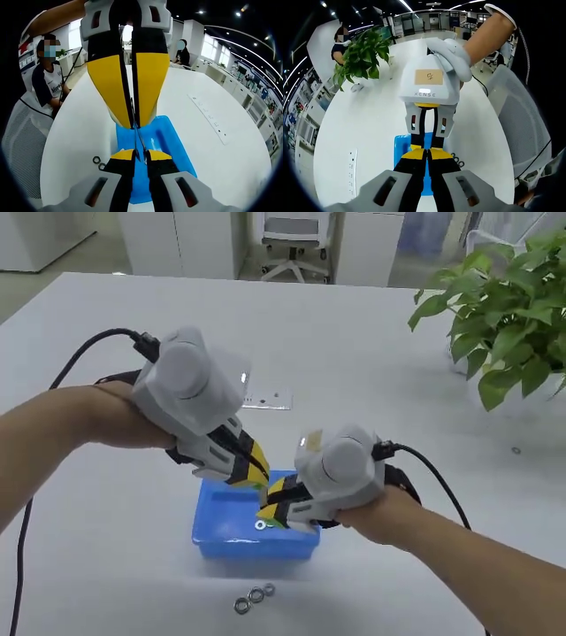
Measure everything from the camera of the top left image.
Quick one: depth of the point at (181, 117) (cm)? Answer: About 29.8cm.
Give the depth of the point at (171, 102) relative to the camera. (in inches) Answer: About 14.1in.
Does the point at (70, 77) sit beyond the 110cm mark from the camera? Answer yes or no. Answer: Yes.
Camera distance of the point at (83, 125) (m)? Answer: About 0.232m.
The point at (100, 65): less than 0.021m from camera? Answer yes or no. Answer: No.
